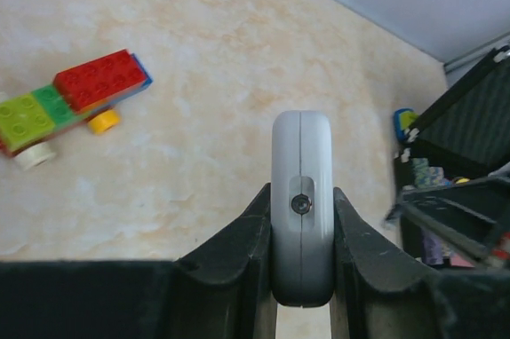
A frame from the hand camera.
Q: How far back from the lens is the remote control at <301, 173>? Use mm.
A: 105 mm
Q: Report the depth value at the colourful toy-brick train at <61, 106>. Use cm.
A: 30.1 cm
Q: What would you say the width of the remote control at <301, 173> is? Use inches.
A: 0.7 in
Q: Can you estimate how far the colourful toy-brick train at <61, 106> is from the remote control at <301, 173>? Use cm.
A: 27.5 cm
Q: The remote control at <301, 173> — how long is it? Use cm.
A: 5.2 cm
